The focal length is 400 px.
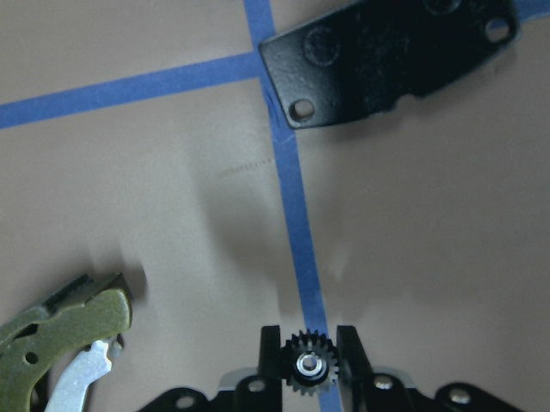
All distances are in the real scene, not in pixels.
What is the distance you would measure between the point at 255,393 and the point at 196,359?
0.307ft

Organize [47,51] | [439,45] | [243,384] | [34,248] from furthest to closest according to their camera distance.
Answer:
[34,248] > [47,51] > [439,45] > [243,384]

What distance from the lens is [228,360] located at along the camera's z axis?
0.193 meters

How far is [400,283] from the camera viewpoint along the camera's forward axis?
0.177 m

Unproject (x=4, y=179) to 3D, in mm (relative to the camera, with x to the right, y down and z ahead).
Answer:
(-124, -13, 180)

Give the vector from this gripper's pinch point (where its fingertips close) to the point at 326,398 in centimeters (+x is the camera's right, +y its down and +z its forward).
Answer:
(1.2, 3.5, 3.3)

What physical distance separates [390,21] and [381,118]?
0.116 feet

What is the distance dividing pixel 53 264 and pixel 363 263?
0.145 m

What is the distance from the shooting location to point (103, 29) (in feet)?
0.530

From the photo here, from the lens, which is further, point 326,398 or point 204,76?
point 326,398

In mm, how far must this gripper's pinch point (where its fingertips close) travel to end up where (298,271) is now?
34

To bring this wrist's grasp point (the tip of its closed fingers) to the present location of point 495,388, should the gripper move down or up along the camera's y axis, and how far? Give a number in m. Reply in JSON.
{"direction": "down", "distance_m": 0.027}

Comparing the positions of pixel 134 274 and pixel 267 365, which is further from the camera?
pixel 134 274

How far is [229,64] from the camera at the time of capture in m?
0.161

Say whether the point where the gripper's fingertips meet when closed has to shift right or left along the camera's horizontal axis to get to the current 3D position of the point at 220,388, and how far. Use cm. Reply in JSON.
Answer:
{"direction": "left", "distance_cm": 3.9}

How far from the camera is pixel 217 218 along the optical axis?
0.176 m

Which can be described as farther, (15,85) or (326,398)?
(326,398)

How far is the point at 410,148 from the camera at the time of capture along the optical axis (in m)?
0.163

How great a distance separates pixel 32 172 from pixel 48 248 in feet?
0.119

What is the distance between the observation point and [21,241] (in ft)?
0.613

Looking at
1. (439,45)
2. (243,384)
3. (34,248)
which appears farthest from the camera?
(34,248)

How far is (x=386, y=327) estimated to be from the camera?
7.16 inches

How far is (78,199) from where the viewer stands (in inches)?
7.07

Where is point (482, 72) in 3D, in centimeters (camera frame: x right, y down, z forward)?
(8.0, -5.2, 15.4)

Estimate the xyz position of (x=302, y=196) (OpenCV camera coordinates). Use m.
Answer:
(0.011, -0.005, 0.171)

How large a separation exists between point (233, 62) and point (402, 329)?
138 mm

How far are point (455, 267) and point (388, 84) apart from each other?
0.275ft
